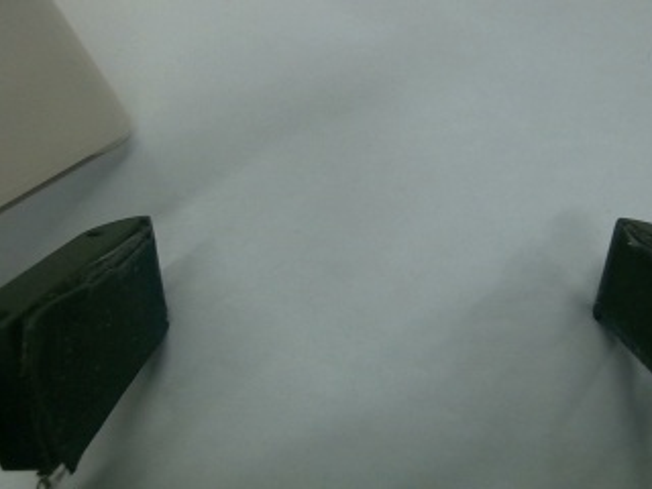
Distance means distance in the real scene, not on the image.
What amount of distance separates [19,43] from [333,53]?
86 millimetres

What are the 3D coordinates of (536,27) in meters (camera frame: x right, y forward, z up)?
(0.063, 0.128, 0.065)

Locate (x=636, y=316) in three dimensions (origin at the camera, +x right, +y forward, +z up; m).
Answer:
(0.055, 0.075, -0.013)

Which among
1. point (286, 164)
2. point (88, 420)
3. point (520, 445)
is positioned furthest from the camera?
point (286, 164)

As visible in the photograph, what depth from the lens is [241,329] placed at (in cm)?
9.5

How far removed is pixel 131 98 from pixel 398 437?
0.11m

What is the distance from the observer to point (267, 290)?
98 millimetres

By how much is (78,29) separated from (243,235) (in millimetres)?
82

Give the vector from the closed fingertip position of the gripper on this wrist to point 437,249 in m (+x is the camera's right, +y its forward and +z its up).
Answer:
(0.010, -0.012, 0.006)

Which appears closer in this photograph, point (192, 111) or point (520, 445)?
point (520, 445)

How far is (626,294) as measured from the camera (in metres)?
0.08

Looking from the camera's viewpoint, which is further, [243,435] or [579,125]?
[579,125]

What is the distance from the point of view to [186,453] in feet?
0.28

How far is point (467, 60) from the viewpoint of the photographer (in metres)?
0.12

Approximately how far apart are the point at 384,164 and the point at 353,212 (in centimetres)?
1.6

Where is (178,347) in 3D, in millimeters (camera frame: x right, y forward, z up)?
(-31, 94, -21)

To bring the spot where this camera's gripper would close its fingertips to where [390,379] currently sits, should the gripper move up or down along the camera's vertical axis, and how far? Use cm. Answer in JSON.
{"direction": "down", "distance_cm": 2.0}

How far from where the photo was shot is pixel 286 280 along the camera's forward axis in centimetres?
9.9

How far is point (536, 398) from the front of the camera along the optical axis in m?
0.09

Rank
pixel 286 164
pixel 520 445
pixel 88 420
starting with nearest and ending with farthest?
1. pixel 88 420
2. pixel 520 445
3. pixel 286 164

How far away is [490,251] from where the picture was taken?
101 mm

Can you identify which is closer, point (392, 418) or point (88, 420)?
point (88, 420)

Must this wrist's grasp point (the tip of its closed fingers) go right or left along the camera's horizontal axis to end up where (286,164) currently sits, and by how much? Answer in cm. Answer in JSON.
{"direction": "left", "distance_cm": 2.6}

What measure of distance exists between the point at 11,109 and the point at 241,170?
0.06 m

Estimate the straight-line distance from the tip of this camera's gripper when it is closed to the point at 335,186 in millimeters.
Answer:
26

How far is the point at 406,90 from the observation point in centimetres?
11.9

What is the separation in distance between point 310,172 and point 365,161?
1.4 centimetres
